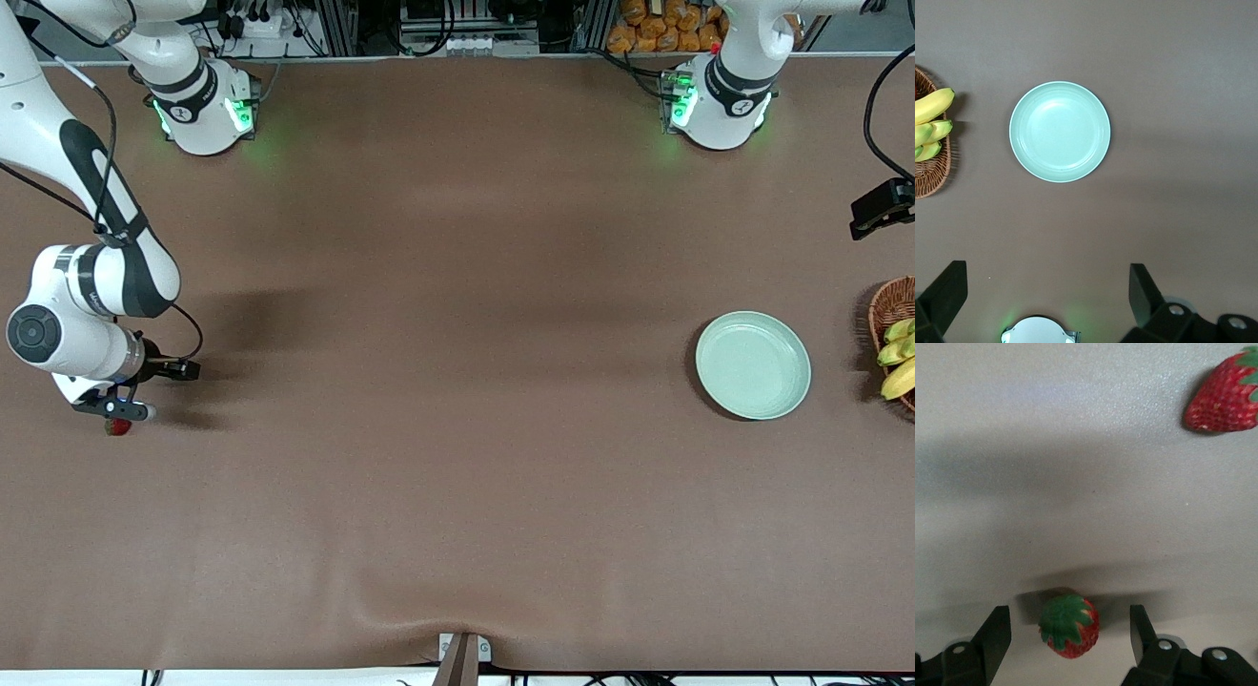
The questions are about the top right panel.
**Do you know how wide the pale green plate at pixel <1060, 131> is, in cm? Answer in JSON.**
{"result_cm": 19.8}

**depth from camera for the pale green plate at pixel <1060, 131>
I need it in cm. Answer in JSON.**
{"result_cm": 56.2}

